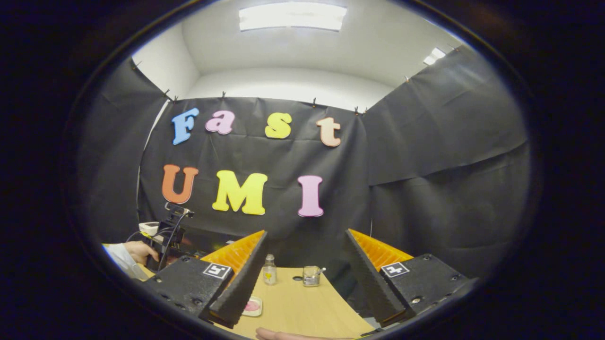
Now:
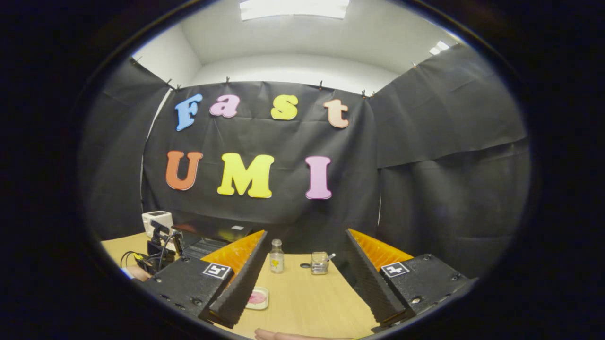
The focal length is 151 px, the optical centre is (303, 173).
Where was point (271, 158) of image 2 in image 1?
[265, 177]
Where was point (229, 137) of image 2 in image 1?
[224, 154]
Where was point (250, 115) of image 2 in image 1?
[244, 133]
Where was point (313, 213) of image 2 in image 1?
[305, 229]
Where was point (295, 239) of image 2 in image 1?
[287, 253]
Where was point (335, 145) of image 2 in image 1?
[327, 164]
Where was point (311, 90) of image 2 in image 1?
[304, 108]
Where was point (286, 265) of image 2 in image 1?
[279, 278]
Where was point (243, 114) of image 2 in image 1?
[237, 131]
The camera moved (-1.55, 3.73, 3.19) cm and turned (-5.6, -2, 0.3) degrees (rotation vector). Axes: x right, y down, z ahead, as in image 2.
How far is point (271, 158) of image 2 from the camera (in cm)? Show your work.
In image 1: (265, 177)
Lens distortion: small
Corrected for the turn = (265, 177) rotated by (5.6, 2, -0.3) degrees = (270, 162)
Parallax in y = 162 - 158 = 4 px, too small to triangulate
Depth ≈ 91.8 cm
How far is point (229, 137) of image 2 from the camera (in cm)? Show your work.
In image 1: (224, 154)
Lens distortion: too large to triangulate
Depth ≈ 87.7 cm
